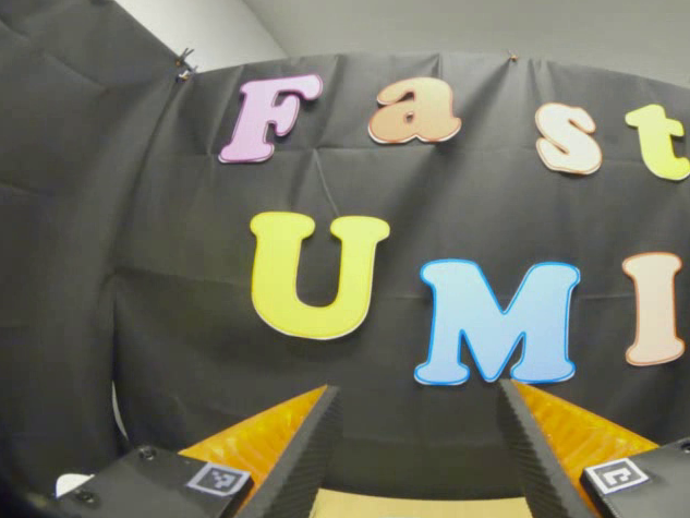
From the viewpoint of this photo, the spot at (266, 17) is 200 cm away.
The camera sees the spot at (665, 228) at a depth of 58 cm.
The estimated depth of the spot at (306, 381) from the camera is 80 cm.
The camera's distance to the spot at (377, 5) is greater than its distance to the spot at (439, 226) by 96 cm.
Depth-wise, of the spot at (643, 206) and the spot at (322, 39), the nearer is the spot at (643, 206).
